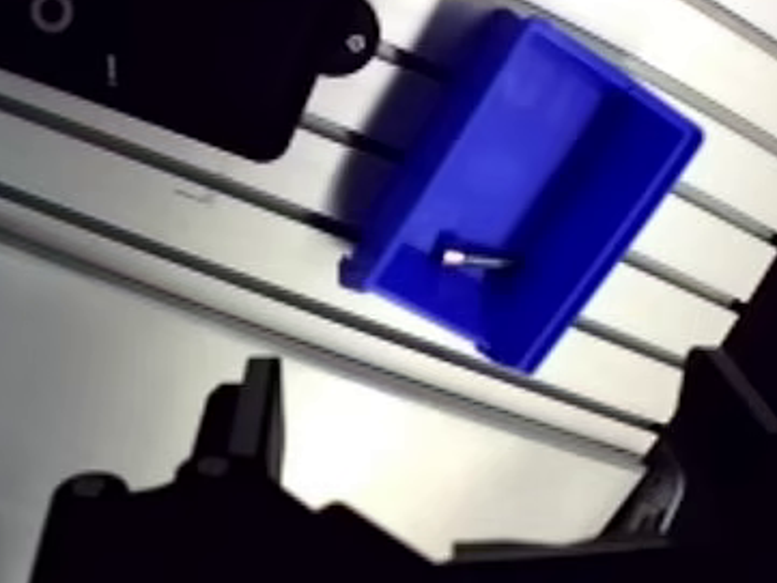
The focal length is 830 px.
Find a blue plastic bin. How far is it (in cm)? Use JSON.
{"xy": [554, 151], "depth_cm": 43.3}
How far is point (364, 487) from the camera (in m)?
0.52
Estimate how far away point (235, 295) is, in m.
0.47
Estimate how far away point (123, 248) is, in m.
0.46
